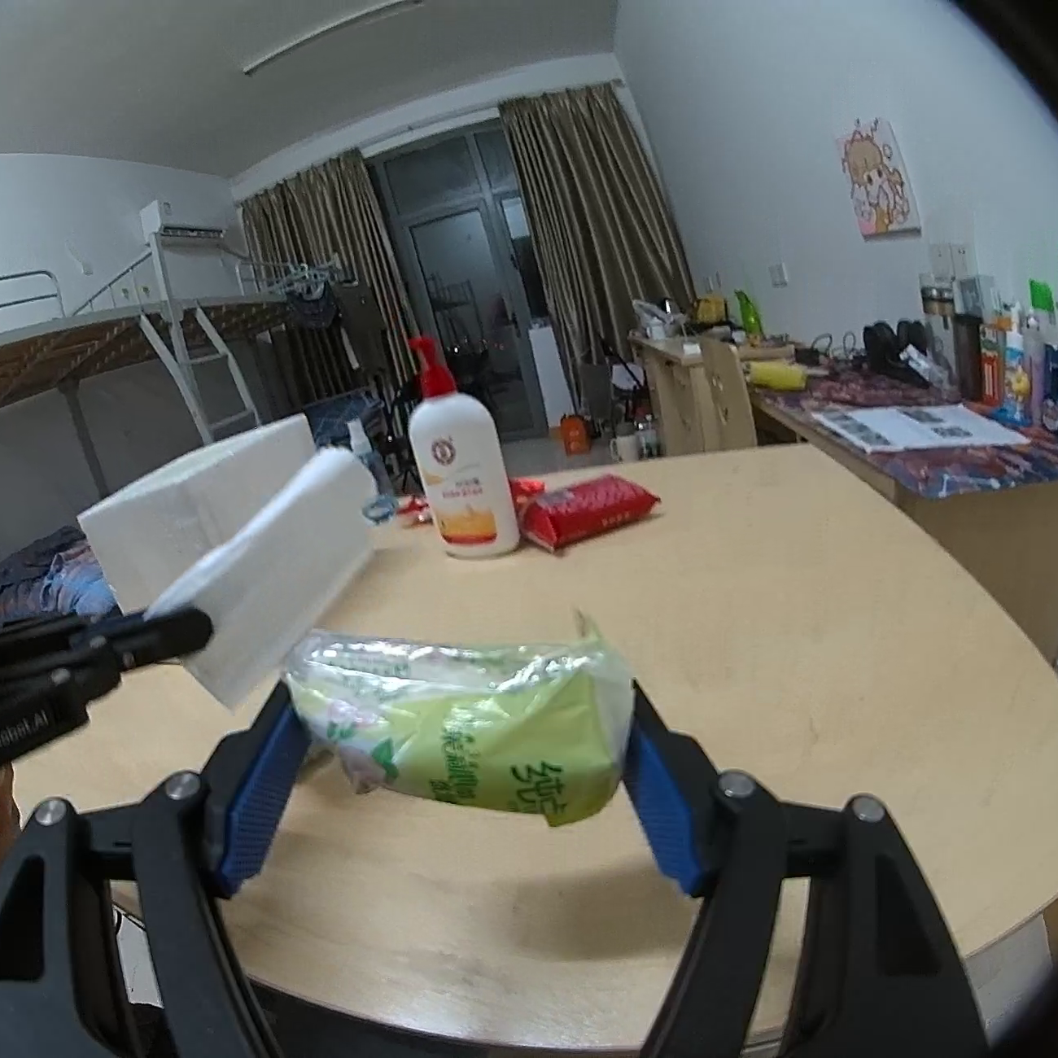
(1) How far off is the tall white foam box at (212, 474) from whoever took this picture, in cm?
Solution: roughly 32.5cm
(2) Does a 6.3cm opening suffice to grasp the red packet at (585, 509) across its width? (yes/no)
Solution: yes
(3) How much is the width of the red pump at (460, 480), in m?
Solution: roughly 0.076m
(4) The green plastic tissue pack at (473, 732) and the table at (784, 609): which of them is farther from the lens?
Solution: the table
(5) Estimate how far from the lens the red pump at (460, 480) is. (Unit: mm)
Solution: roughly 417mm
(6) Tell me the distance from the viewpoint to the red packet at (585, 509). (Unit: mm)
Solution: roughly 420mm
